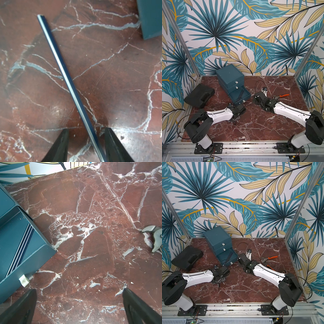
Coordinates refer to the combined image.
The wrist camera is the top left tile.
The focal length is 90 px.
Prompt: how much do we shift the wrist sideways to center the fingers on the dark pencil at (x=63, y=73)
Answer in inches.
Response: The left/right gap between the gripper fingers and the dark pencil at (x=63, y=73) measures 0.9 inches left.

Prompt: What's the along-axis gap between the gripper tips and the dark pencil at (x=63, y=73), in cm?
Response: The gripper's remaining advance to be level with the dark pencil at (x=63, y=73) is 2.2 centimeters.

